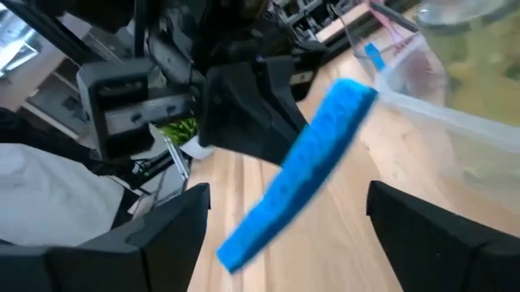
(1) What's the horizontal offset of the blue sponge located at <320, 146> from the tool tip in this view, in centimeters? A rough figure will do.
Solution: right 1
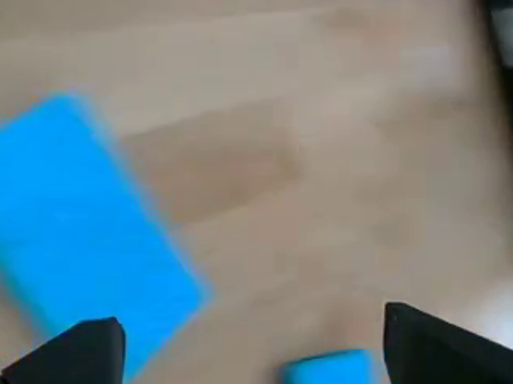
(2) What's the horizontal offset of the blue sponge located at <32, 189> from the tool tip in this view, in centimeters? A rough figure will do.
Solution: left 7
